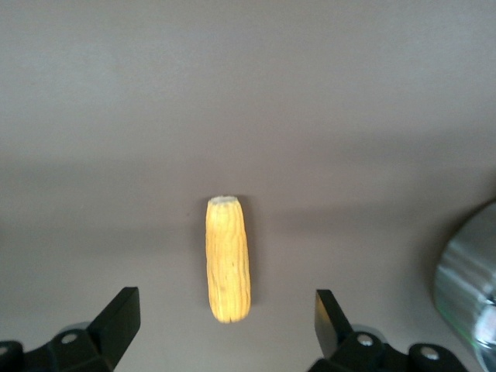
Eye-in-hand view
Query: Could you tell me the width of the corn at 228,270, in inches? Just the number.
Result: 1.8
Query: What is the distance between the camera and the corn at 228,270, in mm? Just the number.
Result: 342
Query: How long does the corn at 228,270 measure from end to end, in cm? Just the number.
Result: 15.7
